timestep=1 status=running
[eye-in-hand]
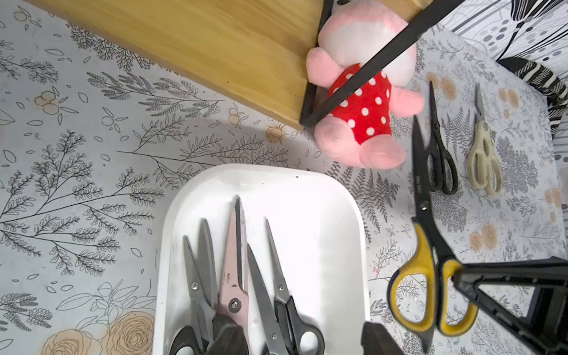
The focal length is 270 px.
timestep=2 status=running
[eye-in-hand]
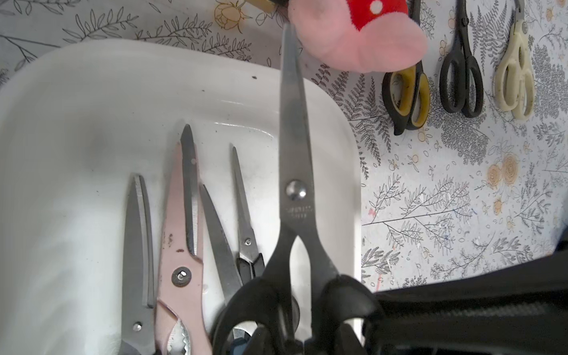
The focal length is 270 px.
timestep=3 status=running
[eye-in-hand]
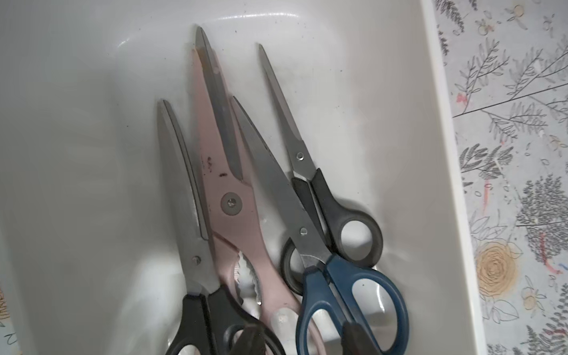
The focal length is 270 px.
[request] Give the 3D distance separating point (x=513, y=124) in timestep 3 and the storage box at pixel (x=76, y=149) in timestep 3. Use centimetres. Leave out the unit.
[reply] 27.0
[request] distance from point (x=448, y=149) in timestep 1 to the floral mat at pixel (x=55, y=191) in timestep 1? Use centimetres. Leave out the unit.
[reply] 49.2
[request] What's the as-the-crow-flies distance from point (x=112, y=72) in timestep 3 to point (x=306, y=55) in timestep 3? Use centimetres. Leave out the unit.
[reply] 10.4
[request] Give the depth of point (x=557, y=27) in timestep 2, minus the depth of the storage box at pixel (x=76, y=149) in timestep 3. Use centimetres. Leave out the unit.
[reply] 29.4
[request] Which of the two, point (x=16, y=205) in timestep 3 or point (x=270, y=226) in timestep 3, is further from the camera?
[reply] point (x=270, y=226) in timestep 3
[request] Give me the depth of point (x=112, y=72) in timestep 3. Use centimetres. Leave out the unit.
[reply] 14.5
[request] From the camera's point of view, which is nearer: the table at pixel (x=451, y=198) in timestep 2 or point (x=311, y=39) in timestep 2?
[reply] point (x=311, y=39) in timestep 2
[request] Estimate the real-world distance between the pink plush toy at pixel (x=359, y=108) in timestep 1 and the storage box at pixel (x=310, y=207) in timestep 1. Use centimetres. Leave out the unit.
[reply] 10.8
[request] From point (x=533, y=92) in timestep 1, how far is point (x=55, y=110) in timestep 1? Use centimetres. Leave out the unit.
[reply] 86.2
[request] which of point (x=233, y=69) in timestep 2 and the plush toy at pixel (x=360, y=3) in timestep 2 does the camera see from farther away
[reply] plush toy at pixel (x=360, y=3) in timestep 2
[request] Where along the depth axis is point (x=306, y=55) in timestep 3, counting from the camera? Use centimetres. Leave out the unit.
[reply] 16.2
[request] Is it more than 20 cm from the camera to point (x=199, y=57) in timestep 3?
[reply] no
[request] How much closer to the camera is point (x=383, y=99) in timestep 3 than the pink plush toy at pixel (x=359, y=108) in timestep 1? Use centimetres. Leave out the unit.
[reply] 12.9
